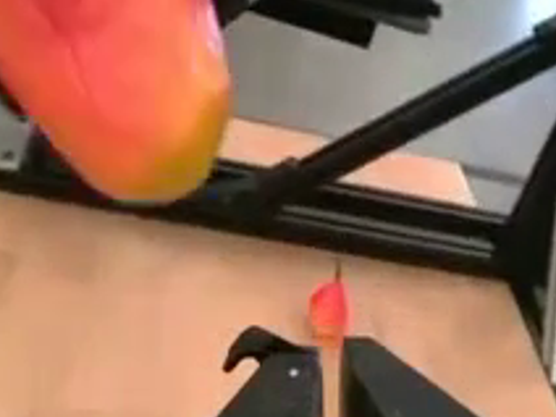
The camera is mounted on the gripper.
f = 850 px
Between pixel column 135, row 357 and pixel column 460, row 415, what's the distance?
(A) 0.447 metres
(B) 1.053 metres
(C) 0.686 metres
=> A
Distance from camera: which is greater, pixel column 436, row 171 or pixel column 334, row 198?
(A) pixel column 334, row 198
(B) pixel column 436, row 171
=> B
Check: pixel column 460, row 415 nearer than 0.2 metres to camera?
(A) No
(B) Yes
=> B
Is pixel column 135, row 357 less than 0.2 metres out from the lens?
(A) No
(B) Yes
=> A
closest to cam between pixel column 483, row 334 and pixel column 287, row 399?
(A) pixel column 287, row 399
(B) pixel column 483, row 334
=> A
